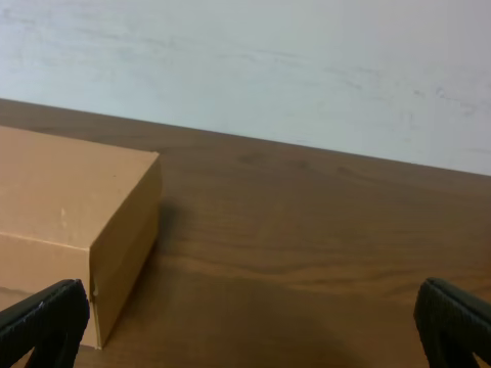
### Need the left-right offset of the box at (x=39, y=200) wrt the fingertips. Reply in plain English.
Taken left-right from the claw, the box at (x=39, y=200) is located 13.6 centimetres left.

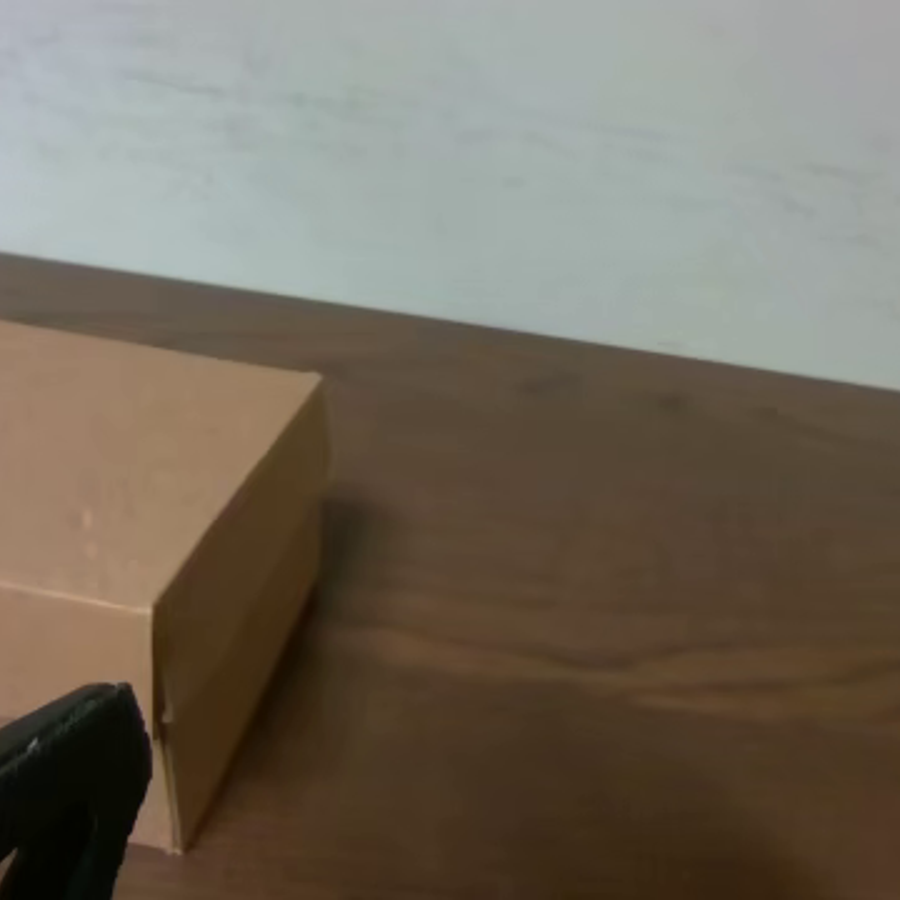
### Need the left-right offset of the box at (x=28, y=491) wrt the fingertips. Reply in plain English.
Taken left-right from the claw, the box at (x=28, y=491) is located 13.6 centimetres left.

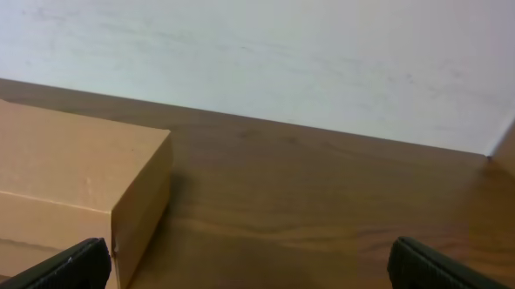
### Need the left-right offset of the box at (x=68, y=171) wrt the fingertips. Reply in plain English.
Taken left-right from the claw, the box at (x=68, y=171) is located 13.6 centimetres left.

